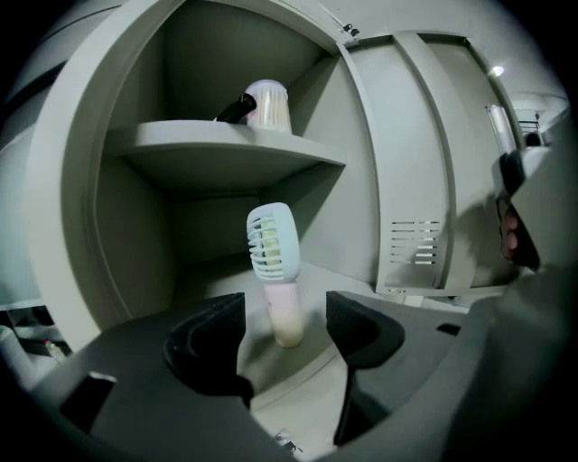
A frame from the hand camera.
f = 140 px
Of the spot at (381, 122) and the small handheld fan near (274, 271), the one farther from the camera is the spot at (381, 122).
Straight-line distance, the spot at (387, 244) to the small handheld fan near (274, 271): 6.7 inches.
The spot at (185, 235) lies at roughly 14.0 inches from the camera.
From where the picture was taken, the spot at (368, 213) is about 7.5 inches away.
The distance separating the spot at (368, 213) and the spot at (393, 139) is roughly 4.4 inches.
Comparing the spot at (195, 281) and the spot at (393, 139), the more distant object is the spot at (195, 281).
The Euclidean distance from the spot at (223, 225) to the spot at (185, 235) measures 4.9 inches.
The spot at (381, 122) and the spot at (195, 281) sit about 17.7 inches from each other.
